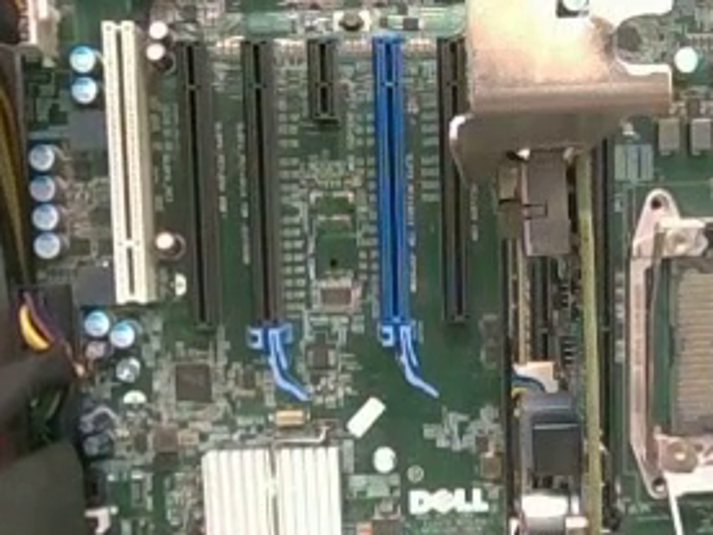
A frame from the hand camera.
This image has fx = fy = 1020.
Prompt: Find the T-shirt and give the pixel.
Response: Not in view.

Prompt: The motherboard at 329,370 is how far from the camera, in metres?
Response: 0.335 m.

Prompt: From this vantage point, how far off is the point at 290,515, in metres?
Response: 0.333 m.

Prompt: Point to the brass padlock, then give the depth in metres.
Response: Not found.

